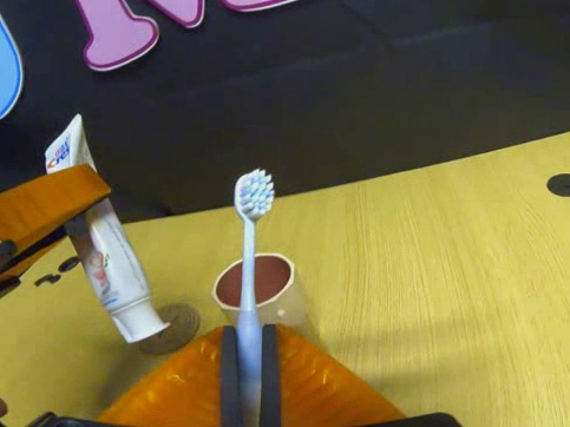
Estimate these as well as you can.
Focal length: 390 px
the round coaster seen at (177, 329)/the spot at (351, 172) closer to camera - the round coaster seen at (177, 329)
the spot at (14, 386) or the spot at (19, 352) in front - the spot at (14, 386)
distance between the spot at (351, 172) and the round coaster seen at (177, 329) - 349 millimeters
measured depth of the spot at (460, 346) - 280 millimeters
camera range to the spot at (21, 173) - 573 millimeters
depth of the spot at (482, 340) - 275 millimeters
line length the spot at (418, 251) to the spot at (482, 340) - 148 millimeters
